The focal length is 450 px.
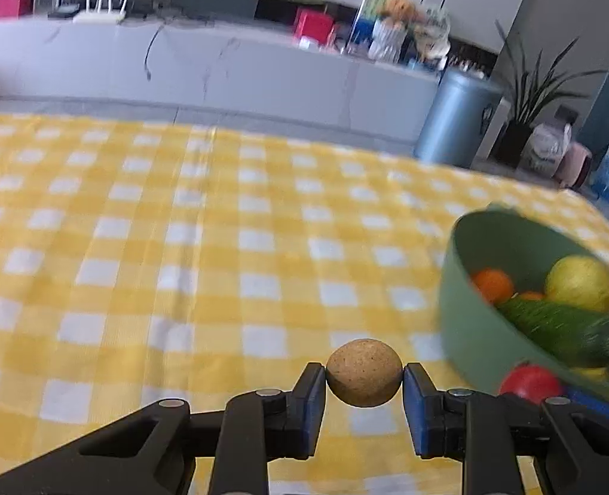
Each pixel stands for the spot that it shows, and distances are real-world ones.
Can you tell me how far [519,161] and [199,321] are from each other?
7.227ft

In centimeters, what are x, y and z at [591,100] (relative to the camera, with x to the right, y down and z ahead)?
(166.5, -90.7, 214.2)

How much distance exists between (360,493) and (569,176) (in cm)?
234.5

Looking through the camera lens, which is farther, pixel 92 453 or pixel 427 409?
pixel 427 409

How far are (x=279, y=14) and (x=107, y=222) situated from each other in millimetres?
1726

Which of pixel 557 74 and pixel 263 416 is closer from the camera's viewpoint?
pixel 263 416

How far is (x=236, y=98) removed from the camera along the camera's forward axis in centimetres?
167.2

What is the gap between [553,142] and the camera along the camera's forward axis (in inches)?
79.02

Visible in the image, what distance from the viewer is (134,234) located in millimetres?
356

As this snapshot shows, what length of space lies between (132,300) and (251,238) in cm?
12.5

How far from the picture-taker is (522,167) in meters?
2.099

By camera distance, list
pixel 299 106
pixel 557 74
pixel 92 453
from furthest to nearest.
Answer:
pixel 557 74 > pixel 299 106 > pixel 92 453

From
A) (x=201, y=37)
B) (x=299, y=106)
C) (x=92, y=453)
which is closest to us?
(x=92, y=453)

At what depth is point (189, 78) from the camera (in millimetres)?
1586

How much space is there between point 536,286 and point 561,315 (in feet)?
0.607

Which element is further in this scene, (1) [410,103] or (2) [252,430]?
(1) [410,103]

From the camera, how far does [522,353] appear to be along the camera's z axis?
0.762 feet

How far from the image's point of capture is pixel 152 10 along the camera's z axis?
1.587 metres

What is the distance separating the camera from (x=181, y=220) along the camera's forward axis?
0.386 metres

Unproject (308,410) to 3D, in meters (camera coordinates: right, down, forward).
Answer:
(0.000, 0.041, 0.109)

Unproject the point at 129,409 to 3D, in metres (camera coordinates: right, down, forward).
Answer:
(-0.103, 0.090, 0.231)

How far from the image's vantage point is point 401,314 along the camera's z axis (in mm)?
352

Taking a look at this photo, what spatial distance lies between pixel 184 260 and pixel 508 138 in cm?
205.1
